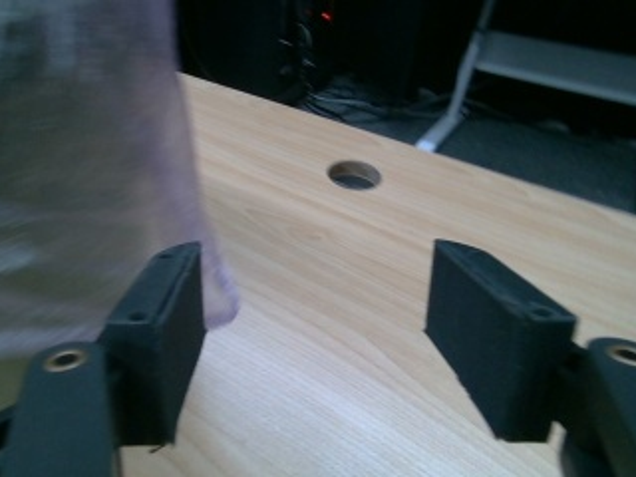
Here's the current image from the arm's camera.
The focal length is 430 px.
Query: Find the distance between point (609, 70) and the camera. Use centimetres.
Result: Roughly 161.3 cm from the viewpoint.
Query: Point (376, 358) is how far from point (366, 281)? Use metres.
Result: 0.061 m
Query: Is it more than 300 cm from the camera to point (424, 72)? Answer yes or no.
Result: no
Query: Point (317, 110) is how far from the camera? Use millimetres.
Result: Around 1893 mm.
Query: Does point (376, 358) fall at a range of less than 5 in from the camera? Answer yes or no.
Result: no
